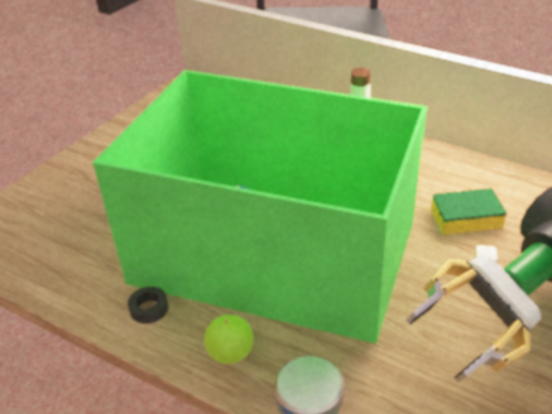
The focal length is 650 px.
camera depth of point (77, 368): 65.2 inches
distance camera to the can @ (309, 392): 30.4 inches
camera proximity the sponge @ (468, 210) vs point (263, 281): point (263, 281)
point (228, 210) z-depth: 31.9 inches
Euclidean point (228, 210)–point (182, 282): 6.9 inches
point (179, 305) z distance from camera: 37.1 inches
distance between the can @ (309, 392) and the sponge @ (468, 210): 16.6 inches
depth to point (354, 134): 38.6 inches
